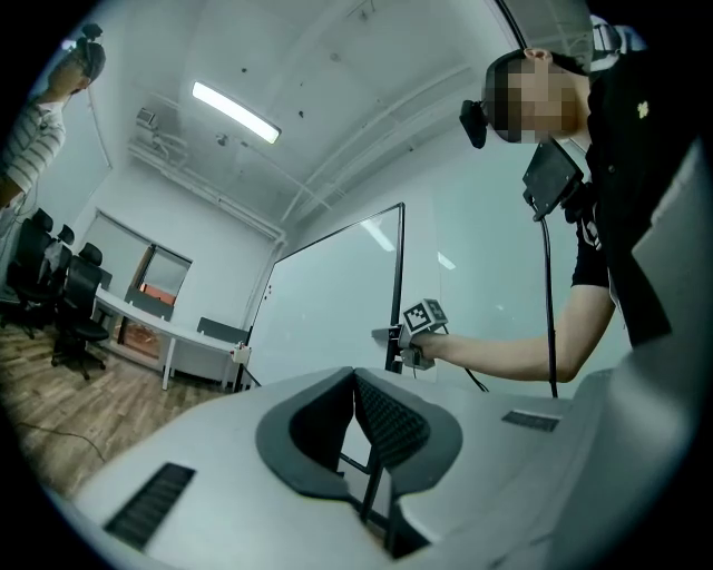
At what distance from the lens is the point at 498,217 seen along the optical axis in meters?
0.656

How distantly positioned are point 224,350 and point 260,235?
2.106m

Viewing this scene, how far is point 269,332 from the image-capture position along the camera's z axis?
37.51 inches

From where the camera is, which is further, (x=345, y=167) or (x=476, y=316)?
(x=345, y=167)

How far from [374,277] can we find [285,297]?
0.640 m

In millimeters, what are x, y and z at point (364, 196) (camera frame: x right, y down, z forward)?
(138, -1139, 2071)

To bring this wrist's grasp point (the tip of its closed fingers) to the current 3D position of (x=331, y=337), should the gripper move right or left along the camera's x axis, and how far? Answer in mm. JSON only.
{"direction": "left", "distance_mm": 90}

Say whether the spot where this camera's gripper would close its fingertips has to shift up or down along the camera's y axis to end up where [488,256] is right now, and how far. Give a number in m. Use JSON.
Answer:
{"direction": "up", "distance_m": 0.171}

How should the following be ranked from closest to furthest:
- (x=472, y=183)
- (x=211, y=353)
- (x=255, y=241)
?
(x=472, y=183)
(x=211, y=353)
(x=255, y=241)

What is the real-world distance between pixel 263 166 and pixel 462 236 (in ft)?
10.401

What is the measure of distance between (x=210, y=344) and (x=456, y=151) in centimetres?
339.6

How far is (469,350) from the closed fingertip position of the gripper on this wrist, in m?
0.286

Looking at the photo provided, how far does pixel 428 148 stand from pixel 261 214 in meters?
2.805

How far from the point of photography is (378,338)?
460 millimetres

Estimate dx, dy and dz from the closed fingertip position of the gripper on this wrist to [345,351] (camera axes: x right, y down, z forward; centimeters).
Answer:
(-3.5, 16.8, 40.9)

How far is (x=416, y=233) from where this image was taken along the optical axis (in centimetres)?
102.4

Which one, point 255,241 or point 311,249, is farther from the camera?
point 255,241

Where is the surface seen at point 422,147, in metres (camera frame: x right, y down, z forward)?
(0.817, -1.621, 1.612)

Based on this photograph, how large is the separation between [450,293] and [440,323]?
0.440 meters

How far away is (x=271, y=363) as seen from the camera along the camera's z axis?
0.796 m

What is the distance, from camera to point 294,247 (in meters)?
3.314

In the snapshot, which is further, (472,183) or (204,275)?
(204,275)

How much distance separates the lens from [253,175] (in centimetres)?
250.0

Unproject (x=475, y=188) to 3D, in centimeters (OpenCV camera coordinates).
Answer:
(74.5, -58.2, 82.9)

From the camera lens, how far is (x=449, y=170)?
3.584 ft

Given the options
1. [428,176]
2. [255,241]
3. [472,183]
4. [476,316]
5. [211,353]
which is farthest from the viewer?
[255,241]

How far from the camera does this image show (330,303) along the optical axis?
66.6 cm
